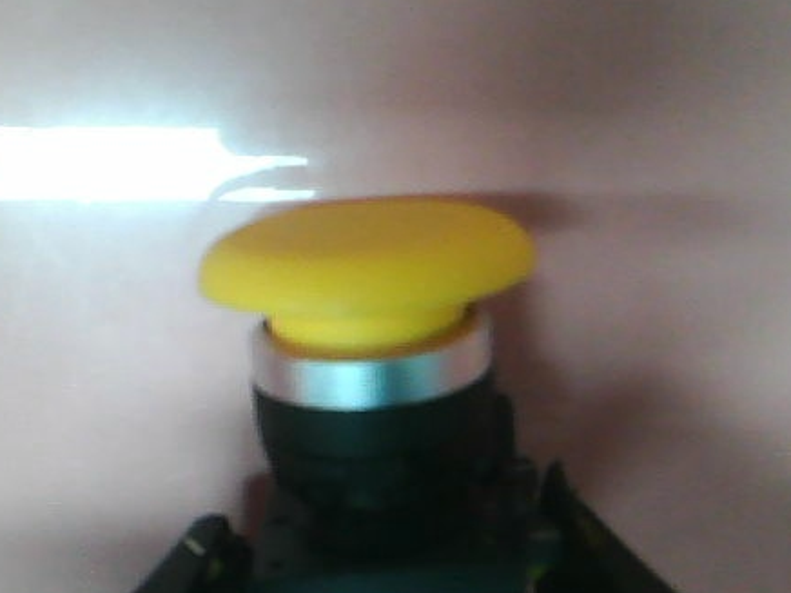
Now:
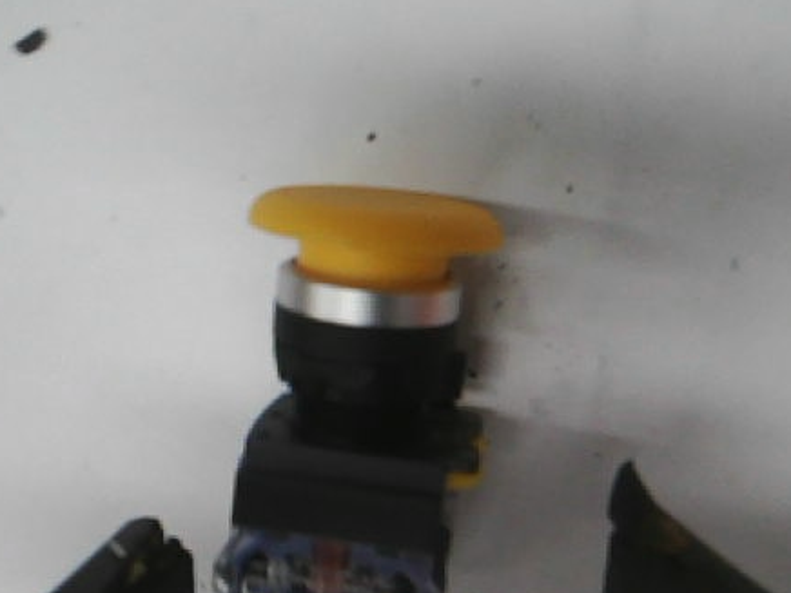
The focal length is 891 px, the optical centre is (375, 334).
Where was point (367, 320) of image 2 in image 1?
moved
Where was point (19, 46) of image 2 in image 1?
out of view
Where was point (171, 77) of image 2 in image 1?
out of view
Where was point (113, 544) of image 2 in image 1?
on the gripper
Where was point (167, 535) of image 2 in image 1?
on the gripper
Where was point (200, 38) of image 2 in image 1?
out of view
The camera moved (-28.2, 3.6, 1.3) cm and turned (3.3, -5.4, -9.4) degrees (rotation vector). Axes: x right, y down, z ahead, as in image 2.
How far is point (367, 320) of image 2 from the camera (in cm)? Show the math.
Same point in image 1: it moved, so can't triangulate
Depth by eye ≈ 12.6 cm
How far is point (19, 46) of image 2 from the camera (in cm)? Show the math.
Same point in image 1: out of view, so can't triangulate
Depth by eye ≈ 15.4 cm
